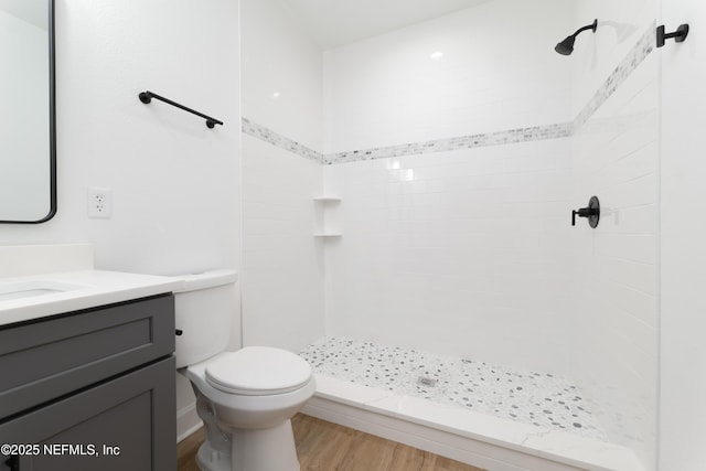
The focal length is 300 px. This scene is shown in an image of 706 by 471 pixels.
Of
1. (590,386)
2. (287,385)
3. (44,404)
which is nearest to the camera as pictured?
(44,404)

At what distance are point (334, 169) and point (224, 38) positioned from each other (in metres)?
1.15

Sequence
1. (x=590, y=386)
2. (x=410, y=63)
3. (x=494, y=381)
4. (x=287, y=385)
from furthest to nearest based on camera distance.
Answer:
(x=410, y=63), (x=494, y=381), (x=590, y=386), (x=287, y=385)

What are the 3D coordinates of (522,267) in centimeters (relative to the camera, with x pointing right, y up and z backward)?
(108, -20, -192)

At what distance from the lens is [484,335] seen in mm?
2021

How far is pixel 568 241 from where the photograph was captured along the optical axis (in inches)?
71.3

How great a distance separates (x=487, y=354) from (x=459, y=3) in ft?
7.69

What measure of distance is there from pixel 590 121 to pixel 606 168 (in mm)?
326

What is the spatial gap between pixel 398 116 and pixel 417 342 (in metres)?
1.69

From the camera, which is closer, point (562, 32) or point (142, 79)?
point (142, 79)

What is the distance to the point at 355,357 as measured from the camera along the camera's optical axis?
2111mm

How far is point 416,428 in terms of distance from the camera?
137 centimetres

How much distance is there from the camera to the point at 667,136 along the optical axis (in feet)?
2.98

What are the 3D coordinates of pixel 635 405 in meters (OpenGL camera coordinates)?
(1.02, -0.61, -1.08)

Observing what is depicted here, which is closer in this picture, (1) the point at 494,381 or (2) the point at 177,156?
(2) the point at 177,156

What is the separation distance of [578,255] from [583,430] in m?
0.87

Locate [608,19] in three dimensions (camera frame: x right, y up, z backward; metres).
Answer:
(1.13, 0.96, -1.33)

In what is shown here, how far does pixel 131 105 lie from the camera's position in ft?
3.99

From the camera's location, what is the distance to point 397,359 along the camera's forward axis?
2100mm

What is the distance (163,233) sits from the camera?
4.39 feet

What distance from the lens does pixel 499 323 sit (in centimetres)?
198

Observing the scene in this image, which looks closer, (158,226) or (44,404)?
(44,404)

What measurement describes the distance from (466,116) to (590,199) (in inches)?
37.4
